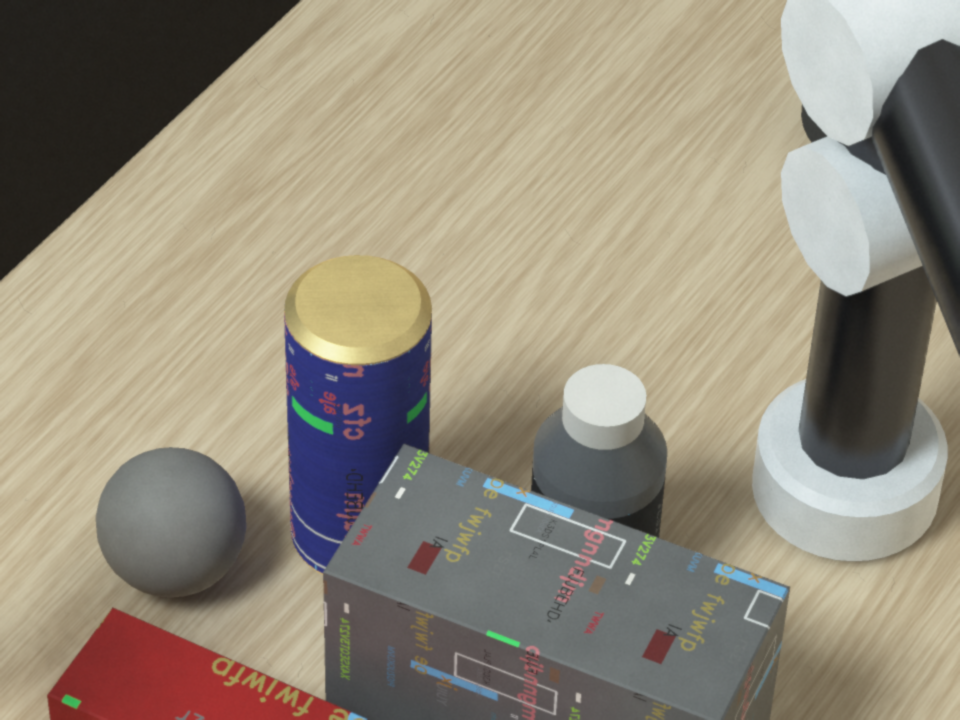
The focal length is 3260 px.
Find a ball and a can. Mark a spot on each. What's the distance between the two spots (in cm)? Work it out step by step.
Ball: pixel (170, 522), depth ≈ 120.3 cm
Can: pixel (351, 390), depth ≈ 116.2 cm
Difference across the image ≈ 8.4 cm
Depth difference = 120.3 - 116.2 = 4.1 cm
Straight-line distance = √(difference across the image² + depth difference²) = √(8.4² + 4.1²) = 9.3 cm
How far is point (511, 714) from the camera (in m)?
1.146
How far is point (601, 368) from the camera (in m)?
1.192
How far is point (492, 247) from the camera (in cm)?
137.1
